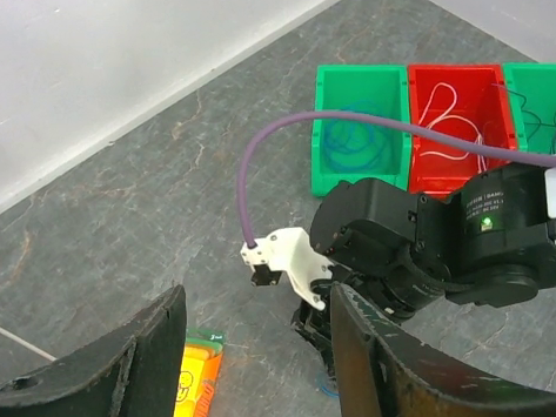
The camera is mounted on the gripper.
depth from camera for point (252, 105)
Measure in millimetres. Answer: About 734 millimetres.
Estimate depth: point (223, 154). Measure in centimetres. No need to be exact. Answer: It's about 69 centimetres away.
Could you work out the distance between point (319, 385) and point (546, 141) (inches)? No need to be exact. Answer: The distance is about 18 inches.
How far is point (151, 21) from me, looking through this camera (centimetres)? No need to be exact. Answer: It's about 68 centimetres away.
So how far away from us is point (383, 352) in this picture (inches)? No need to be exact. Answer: Looks like 4 inches.
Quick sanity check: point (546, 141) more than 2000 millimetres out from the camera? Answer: no
